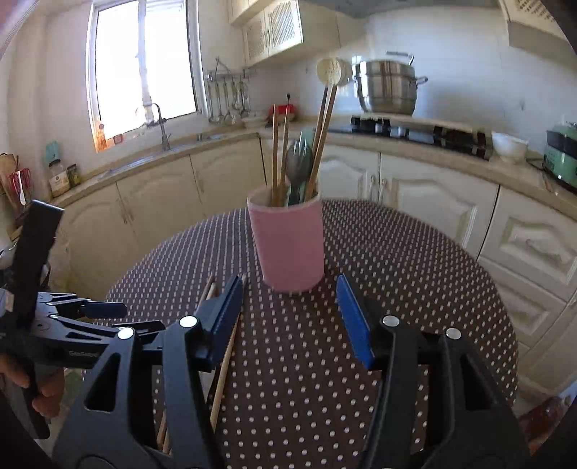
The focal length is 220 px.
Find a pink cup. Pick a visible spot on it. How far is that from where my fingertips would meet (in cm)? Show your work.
Where the fingertips would meet: pixel (291, 283), depth ~ 12.9 cm
Pink cup: pixel (288, 245), depth ~ 22.1 cm
Forward = object depth - fingertip depth = 22.1 - 12.9 = 9.2 cm
Right of the fingertips ~ -0.2 cm
Down from the fingertips ~ -1.3 cm
Straight-line distance = sqrt(forward**2 + right**2 + down**2) = sqrt(9.2**2 + (-0.2)**2 + (-1.3)**2) = 9.3 cm
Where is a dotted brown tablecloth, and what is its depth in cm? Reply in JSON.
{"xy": [396, 274], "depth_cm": 25.0}
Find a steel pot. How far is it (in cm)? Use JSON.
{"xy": [387, 87], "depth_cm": 70.7}
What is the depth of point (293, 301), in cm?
23.9
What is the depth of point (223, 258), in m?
0.324
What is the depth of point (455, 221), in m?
0.507
